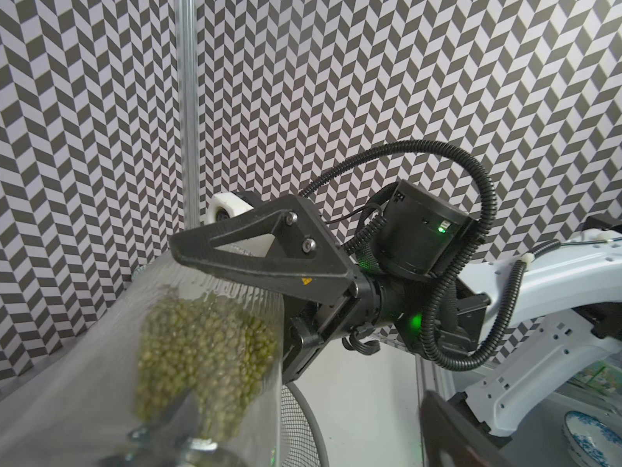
What's the camera's distance to the yellow sticker @ (306, 280)? In cm, please. Round it. Digits only. Answer: 12
Based on the wrist camera, what up or down move of the end effector aligns it with the yellow sticker @ (306, 280)? In cm, please. Round it. Digits only. Use signs: + is up. Answer: +2
